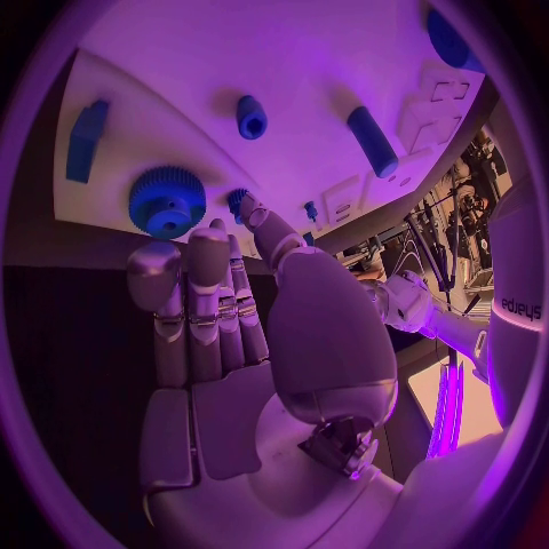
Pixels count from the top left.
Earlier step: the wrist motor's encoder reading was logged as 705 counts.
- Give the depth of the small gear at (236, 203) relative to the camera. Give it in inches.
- I'd estimate 4.9 inches.
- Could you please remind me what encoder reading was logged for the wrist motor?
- 705 counts
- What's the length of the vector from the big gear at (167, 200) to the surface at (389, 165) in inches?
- Straight line: 5.5 inches.
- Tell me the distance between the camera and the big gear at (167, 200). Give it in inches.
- Approximately 3.4 inches.
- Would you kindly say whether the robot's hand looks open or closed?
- The hand looks partly closed, with its thumb brought in near the fingertips around a small part.
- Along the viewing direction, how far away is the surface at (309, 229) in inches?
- Estimated at 10.8 inches.
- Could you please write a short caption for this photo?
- A robotic hand reaches toward blue parts on a pale board under purple light.
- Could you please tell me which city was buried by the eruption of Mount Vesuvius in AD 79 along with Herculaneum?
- Pompeii was buried along with Herculaneum in that eruption.
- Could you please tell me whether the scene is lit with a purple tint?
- Yes, purple light colours much of the scene.
